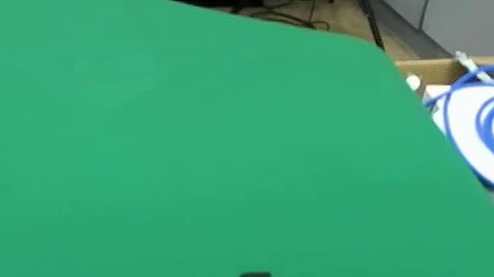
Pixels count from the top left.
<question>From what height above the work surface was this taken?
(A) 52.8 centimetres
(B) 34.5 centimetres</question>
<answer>B</answer>
